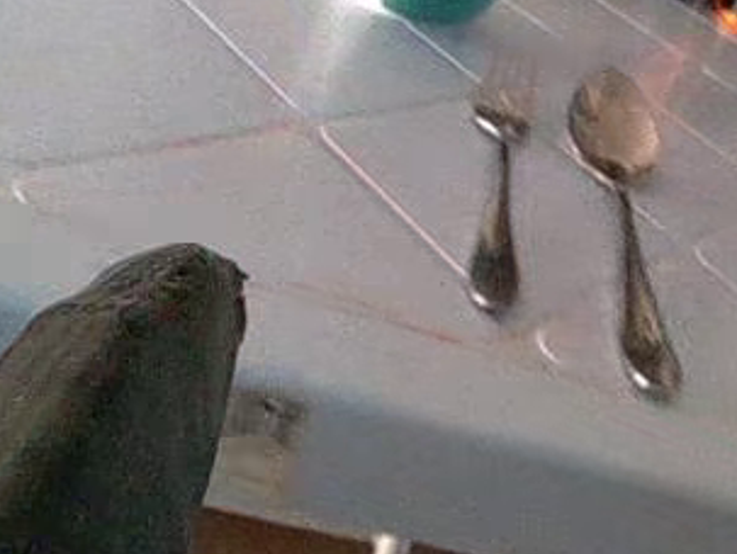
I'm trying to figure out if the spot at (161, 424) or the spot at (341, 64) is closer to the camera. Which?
Going with the spot at (161, 424).
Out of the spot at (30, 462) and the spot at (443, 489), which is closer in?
The closer one is the spot at (30, 462).
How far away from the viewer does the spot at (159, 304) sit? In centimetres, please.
Around 8.6 cm.
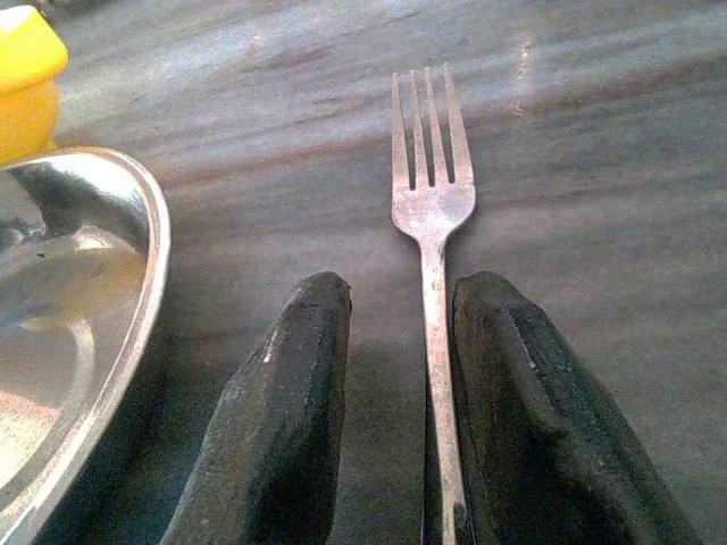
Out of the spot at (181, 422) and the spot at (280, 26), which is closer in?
The closer one is the spot at (181, 422).
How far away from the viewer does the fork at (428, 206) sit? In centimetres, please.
Around 11.6 cm.
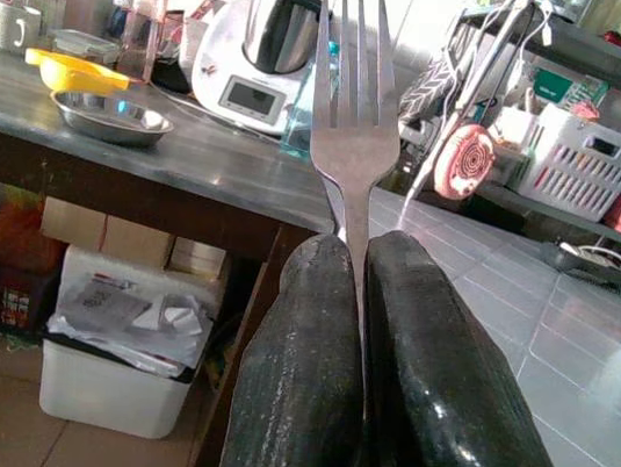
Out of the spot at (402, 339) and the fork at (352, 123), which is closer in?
The closer one is the spot at (402, 339).
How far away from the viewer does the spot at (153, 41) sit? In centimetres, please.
Around 104.5 cm.
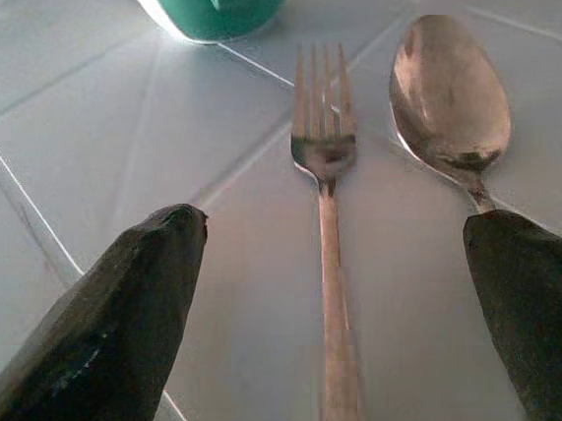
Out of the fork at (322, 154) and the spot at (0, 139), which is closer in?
The closer one is the fork at (322, 154).
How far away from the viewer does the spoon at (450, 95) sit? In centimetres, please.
Around 13.0 cm.
